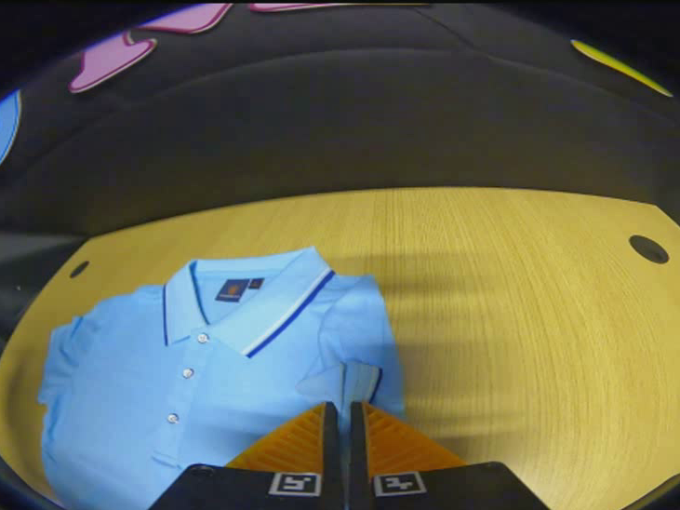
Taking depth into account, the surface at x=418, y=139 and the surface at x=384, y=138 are 3.8 centimeters apart.
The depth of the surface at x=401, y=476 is 5.8 centimeters.
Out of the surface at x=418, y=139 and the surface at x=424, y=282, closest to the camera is the surface at x=424, y=282.
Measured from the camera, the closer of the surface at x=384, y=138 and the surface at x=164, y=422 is the surface at x=164, y=422.
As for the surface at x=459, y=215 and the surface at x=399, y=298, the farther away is the surface at x=459, y=215.
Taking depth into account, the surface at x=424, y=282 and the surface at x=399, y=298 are 2.8 centimeters apart.
